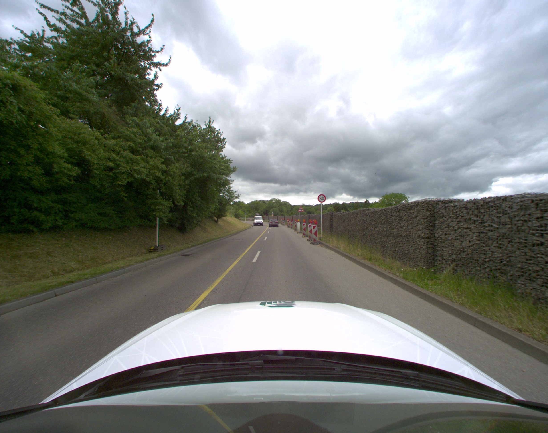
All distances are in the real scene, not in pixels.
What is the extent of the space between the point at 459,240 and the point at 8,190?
12.2 m

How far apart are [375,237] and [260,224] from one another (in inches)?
1584

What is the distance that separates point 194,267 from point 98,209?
5619 mm

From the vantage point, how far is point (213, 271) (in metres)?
6.67

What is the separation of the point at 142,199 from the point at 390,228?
454 inches

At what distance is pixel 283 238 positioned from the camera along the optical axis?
60.3 ft

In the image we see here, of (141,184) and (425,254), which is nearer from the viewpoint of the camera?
(425,254)

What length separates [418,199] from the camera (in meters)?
5.96

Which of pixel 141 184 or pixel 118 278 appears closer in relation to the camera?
pixel 118 278

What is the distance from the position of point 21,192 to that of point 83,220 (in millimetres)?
1894

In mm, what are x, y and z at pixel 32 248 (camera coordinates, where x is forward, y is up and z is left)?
(6100, -896, 6841)

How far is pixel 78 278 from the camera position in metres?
5.16

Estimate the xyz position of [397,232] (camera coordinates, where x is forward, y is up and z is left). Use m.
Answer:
(6.95, -0.53, -4.01)

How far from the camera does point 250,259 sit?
862cm

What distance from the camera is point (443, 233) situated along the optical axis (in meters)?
5.33

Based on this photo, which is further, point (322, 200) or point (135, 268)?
point (322, 200)

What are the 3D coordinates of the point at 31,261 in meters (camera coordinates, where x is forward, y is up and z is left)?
(5.73, -1.18, 6.45)

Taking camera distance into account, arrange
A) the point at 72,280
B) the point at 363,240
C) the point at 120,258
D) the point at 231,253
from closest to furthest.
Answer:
the point at 72,280, the point at 120,258, the point at 363,240, the point at 231,253

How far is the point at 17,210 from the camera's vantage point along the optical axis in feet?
19.8

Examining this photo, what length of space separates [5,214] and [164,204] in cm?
444

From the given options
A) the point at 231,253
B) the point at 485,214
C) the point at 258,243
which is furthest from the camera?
the point at 258,243

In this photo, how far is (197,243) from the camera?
13.6 meters

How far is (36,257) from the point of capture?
5953 millimetres
